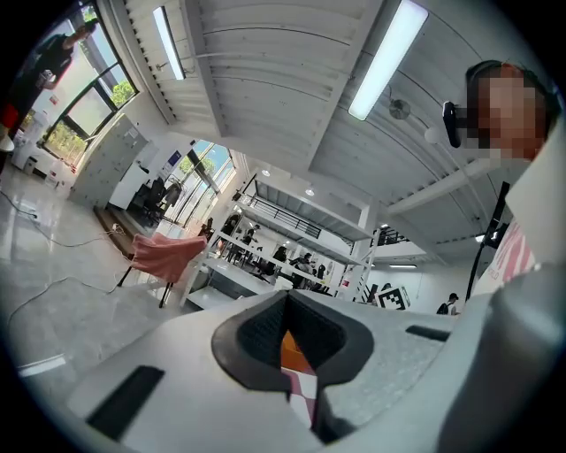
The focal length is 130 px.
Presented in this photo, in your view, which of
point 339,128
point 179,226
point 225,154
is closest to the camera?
point 339,128

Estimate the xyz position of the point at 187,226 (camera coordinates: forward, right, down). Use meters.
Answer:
(5.547, -4.614, 0.080)

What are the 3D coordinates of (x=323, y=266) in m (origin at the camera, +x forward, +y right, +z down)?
(3.607, 1.107, 1.176)

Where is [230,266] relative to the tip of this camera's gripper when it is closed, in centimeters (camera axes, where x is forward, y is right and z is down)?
(169.1, -78.0, 54.5)

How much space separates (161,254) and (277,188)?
4.998 ft

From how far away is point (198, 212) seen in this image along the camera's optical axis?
6106 millimetres

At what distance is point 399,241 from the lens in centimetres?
414.2

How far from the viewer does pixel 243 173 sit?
26.179 feet

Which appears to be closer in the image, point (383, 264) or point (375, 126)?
point (375, 126)

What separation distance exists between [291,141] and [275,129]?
1.135 ft

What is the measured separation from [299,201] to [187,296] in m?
1.88

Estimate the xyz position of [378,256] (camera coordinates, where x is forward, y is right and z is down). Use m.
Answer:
(4.779, 3.872, 1.276)

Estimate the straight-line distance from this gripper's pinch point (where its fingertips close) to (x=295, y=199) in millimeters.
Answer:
1750

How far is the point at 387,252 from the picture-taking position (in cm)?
435.0

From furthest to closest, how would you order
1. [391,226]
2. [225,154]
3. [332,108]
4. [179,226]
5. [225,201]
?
[225,201] > [225,154] > [179,226] > [391,226] > [332,108]

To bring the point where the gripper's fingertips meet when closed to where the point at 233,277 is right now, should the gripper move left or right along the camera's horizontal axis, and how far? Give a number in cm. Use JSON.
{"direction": "left", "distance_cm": 58.9}

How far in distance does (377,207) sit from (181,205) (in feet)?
21.92

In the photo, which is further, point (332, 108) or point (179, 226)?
point (179, 226)

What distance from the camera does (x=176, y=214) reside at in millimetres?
4682

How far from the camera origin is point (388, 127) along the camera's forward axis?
118.2 cm

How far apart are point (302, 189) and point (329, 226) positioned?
624.8 centimetres

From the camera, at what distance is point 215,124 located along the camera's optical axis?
2.08 metres

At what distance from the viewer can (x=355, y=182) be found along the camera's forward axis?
2.36 metres

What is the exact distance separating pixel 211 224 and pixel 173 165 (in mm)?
3355

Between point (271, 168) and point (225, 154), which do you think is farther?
point (271, 168)

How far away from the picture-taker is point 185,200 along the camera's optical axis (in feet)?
16.05

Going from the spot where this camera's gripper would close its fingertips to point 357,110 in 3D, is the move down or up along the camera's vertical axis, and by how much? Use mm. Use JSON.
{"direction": "up", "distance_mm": 1180}
